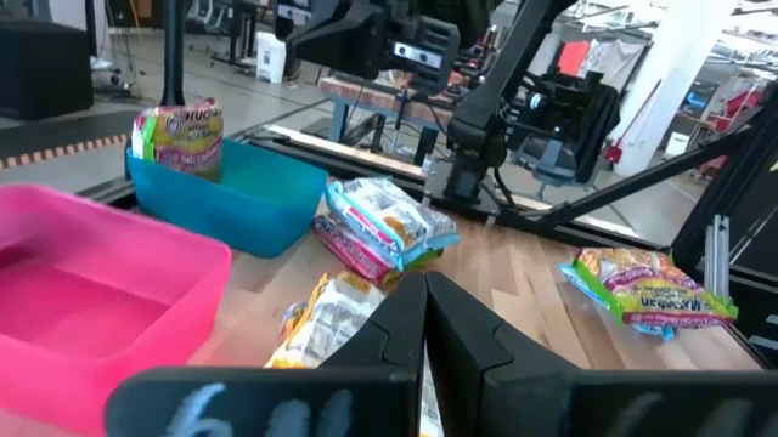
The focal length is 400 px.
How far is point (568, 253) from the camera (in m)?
0.605
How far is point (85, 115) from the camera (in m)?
2.905
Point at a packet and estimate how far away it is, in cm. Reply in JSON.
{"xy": [406, 230], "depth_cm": 40.3}
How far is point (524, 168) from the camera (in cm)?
308.5
